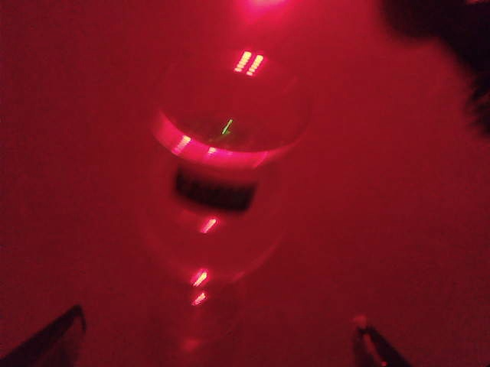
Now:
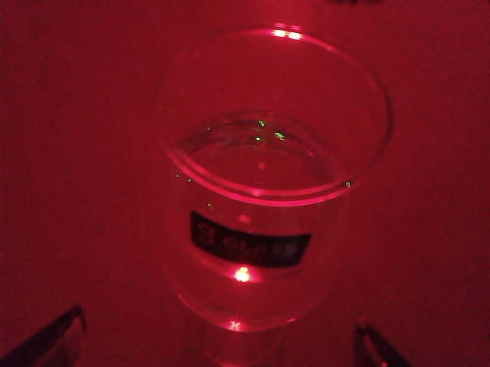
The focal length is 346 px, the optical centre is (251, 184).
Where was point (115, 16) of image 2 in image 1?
[96, 35]
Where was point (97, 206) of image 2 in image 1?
[72, 204]
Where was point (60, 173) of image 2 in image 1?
[37, 173]
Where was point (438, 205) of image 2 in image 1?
[375, 214]
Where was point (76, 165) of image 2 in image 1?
[53, 167]
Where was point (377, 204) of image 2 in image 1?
[325, 211]
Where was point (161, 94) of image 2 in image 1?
[136, 107]
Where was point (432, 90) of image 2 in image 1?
[375, 119]
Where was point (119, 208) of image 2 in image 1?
[93, 207]
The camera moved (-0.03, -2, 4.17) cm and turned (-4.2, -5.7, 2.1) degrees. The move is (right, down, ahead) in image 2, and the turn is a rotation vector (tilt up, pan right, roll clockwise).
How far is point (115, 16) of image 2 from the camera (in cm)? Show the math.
Same point in image 1: (96, 35)
Lens distortion: small
Corrected for the turn = (96, 35) rotated by (4.2, 5.7, -2.1) degrees = (126, 16)
Shift in x = 126 - 115 = 11 px
Pixels from centre = 126 - 251 = -125 px
Depth = (focal length × move right - pixels from centre × move ahead) / shift = (346 × (-0.03) - (-125) × 4.17) / 11 = (-10.38 - (-521.25)) / 11 = 510.87 / 11 = 46.4 cm
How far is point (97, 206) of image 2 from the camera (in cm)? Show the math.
Same point in image 1: (72, 204)
Lens distortion: small
Corrected for the turn = (72, 204) rotated by (4.2, 5.7, -2.1) degrees = (114, 184)
Shift in y = 184 - 206 = -22 px
Pixels from centre = 184 - 184 = 0 px
Depth = (focal length × move down - pixels from centre × move ahead) / shift = (346 × (-2) - 0 × 4.17) / (-22) = (-692 - 0) / (-22) = -692 / (-22) = 31.5 cm
